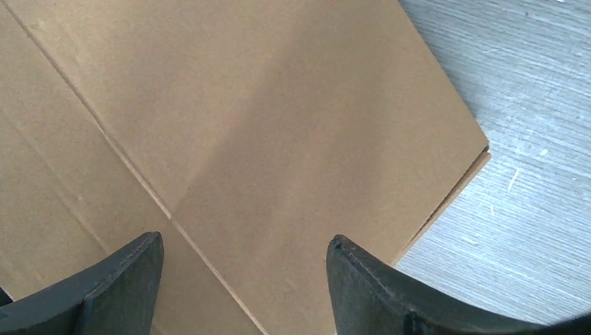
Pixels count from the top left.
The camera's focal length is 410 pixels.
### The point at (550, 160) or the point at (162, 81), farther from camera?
the point at (550, 160)

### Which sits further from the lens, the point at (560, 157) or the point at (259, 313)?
the point at (560, 157)

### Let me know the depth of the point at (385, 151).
22.4 cm

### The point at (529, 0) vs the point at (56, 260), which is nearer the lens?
the point at (56, 260)

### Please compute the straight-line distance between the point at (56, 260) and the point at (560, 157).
30.0 cm

